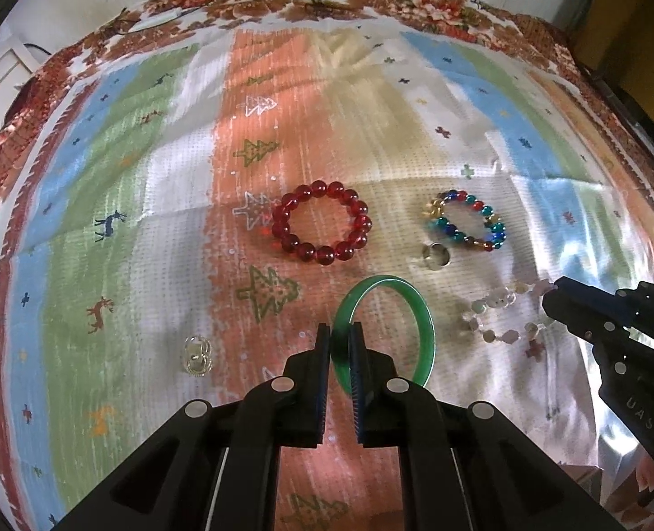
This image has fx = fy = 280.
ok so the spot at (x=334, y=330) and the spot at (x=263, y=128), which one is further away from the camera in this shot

The spot at (x=263, y=128) is more distant.

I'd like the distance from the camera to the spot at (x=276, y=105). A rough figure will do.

Maybe 258 mm.

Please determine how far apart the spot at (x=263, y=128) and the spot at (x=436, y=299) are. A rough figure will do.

Close to 218 mm.

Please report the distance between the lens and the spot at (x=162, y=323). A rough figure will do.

163 mm or so.

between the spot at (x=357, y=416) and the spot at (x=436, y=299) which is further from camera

The spot at (x=436, y=299) is further away.

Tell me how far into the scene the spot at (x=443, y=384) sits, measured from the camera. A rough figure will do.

Somewhere near 159 mm.

